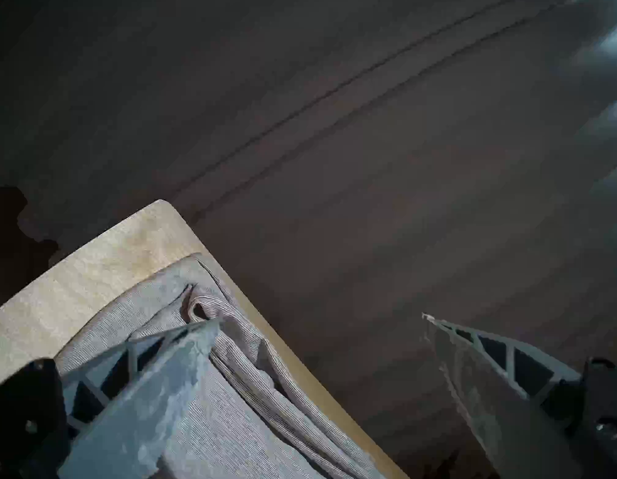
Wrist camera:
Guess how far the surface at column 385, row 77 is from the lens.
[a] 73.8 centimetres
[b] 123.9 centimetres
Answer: [a]
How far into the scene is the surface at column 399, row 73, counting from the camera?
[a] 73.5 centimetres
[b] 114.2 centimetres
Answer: [a]
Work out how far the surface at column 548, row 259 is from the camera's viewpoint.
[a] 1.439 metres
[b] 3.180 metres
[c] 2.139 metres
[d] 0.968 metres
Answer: [d]
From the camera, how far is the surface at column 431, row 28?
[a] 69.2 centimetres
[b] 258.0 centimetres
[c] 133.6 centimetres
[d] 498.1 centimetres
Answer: [a]
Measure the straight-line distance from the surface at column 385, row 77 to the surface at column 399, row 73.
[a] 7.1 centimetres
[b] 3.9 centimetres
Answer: [b]
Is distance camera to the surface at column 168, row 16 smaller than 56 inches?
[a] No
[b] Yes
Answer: [b]
